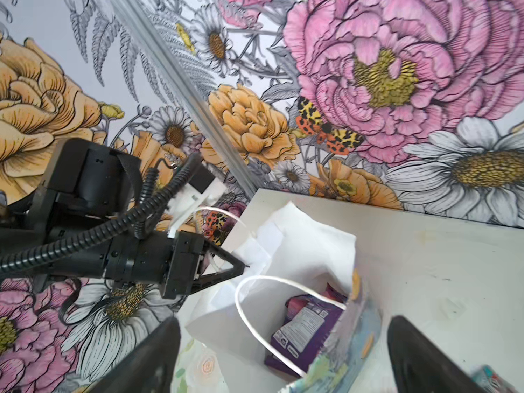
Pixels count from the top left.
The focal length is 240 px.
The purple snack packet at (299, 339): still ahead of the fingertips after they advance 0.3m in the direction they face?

nope

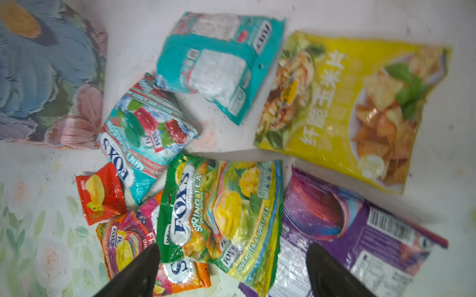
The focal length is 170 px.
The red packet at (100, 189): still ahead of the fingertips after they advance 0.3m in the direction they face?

nope

